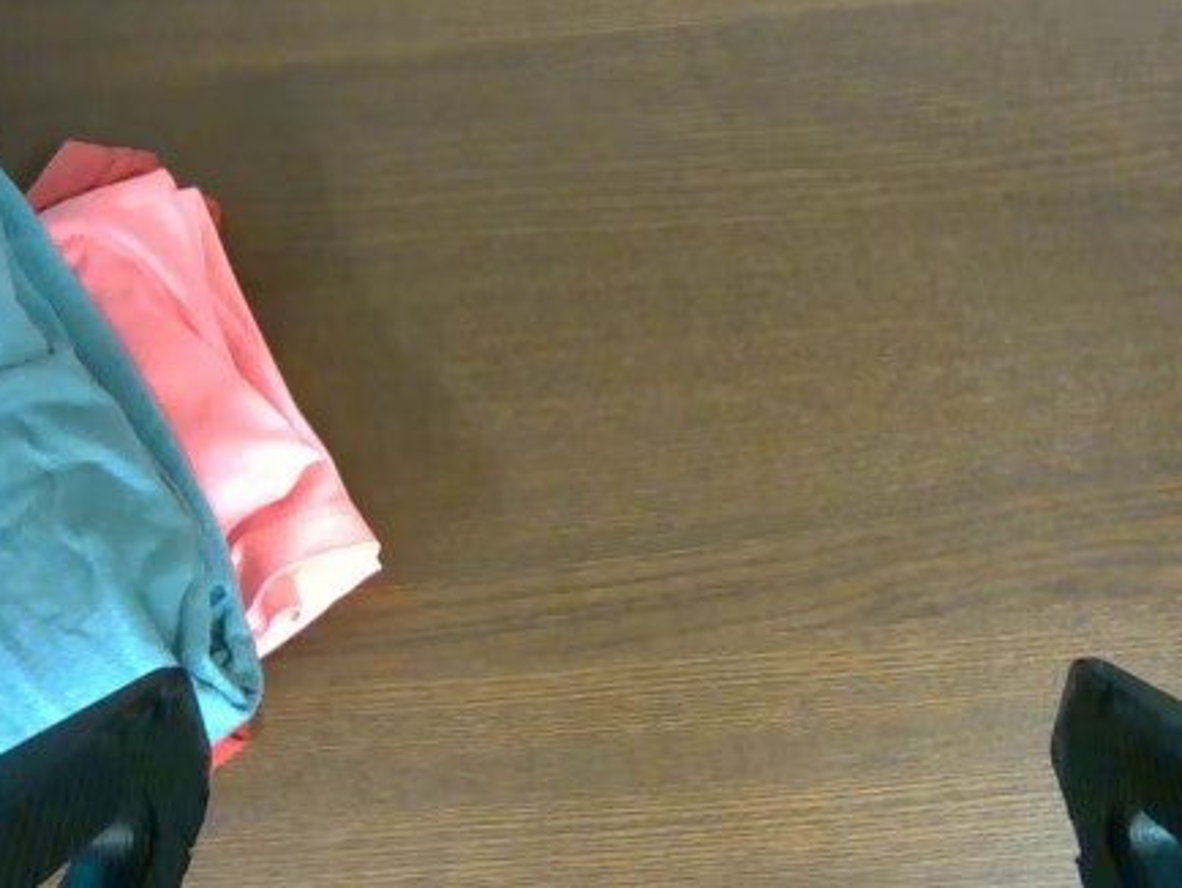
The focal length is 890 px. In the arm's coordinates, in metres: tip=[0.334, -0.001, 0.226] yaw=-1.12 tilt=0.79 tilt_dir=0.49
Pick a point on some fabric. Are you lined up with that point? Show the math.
Fabric: pixel (134, 230)
Going straight down, the gripper lands at: (661, 710)
Error right in the image ≈ -0.185 m
Error up in the image ≈ 0.160 m
Image right, in the arm's axes = (cos(yaw), sin(yaw)) = (cos(-1.12), sin(-1.12)) = (0.436, -0.900)
Image up, in the arm's axes = (-sin(yaw), cos(yaw)) = (0.900, 0.436)
Move = error right × image right + error up × image up = -0.185 × (0.436, -0.900) + 0.160 × (0.900, 0.436) = (0.063, 0.236) m
New position = tip + move = (0.334, -0.001) + (0.063, 0.236) = (0.397, 0.235) m
Length of the move = √(0.063² + 0.236²) = 0.244 m
Lined up (within 0.02 m)? 0.244 ≥ 0.02, so no
